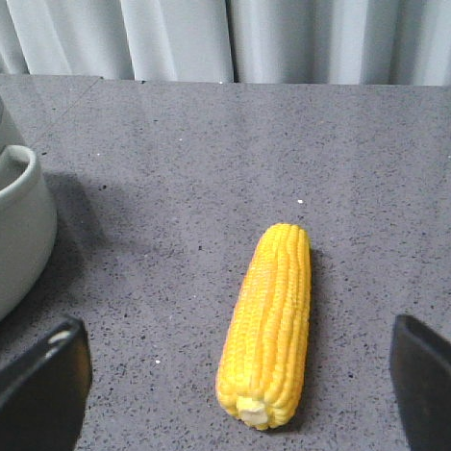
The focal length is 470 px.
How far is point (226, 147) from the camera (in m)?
0.533
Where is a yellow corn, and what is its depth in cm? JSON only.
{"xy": [259, 382], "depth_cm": 26.3}
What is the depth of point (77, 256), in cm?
42.0
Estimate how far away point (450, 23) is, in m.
0.562
